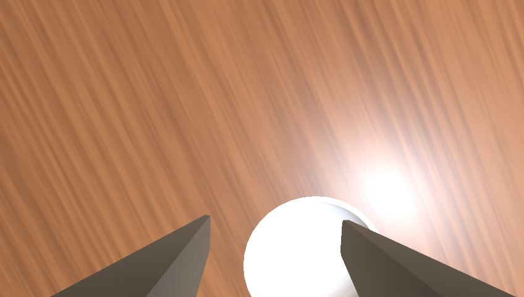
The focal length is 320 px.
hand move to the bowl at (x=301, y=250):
1.8cm to the right / 2.6cm down / 4.1cm forward
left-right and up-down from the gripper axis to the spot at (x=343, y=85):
4.3cm to the right / 7.6cm up
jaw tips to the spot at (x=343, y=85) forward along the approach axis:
4.4cm
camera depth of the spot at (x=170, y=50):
18.9cm
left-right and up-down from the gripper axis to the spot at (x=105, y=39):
10.0cm to the left / 10.3cm up
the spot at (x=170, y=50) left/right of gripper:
Left
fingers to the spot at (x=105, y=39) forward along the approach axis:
4.6cm
